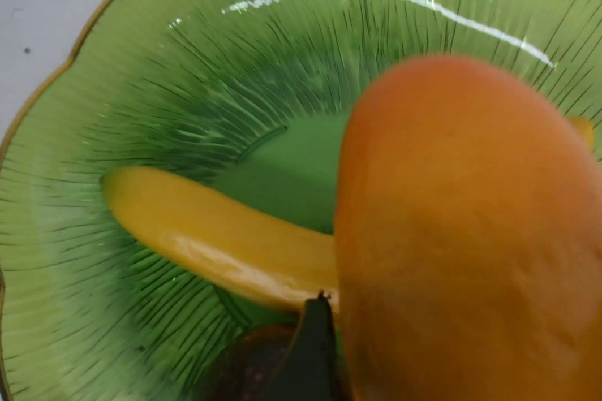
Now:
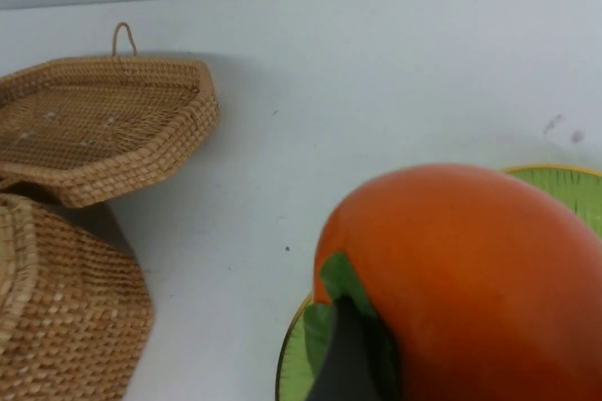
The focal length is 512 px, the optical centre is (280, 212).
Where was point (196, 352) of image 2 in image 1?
out of view
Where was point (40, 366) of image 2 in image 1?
out of view
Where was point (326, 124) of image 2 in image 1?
out of view
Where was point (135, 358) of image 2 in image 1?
out of view
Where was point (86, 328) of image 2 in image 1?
out of view
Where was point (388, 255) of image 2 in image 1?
moved
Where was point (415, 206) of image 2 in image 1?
moved
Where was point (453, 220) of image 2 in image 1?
moved
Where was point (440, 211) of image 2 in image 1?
moved
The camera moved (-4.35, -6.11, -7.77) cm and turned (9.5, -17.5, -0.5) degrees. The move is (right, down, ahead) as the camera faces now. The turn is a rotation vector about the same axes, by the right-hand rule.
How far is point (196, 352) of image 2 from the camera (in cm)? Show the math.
In image 1: out of view, so can't triangulate
Estimated depth ≈ 37.6 cm
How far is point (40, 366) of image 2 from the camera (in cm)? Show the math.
In image 1: out of view, so can't triangulate
Estimated depth ≈ 30.4 cm
